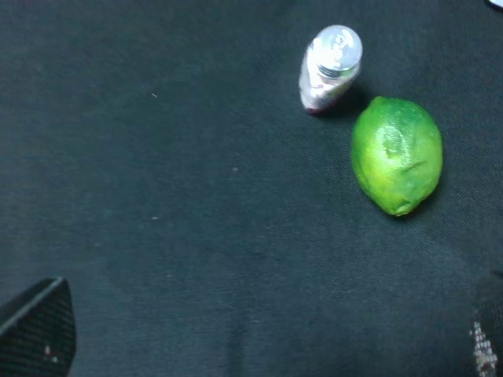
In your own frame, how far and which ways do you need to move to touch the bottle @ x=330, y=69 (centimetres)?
right: 4.5 centimeters, up: 2.8 centimeters and forward: 20.6 centimeters
